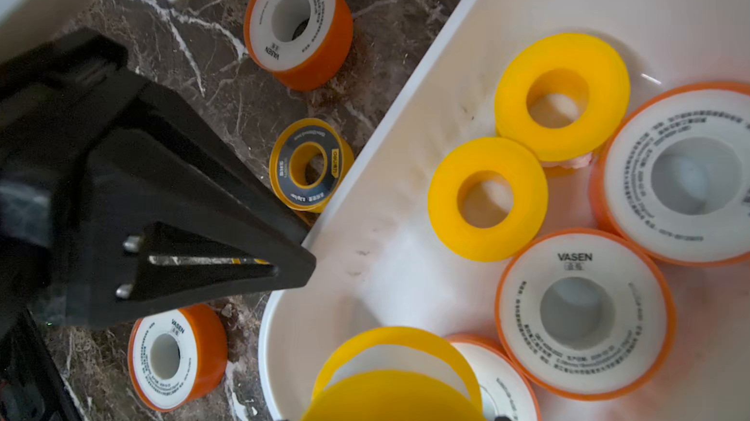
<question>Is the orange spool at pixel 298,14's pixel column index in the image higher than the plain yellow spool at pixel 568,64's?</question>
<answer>no</answer>
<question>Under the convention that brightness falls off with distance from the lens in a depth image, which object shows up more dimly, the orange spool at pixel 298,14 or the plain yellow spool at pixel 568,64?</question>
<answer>the orange spool</answer>
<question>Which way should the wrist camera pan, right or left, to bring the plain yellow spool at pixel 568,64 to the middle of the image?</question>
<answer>right</answer>
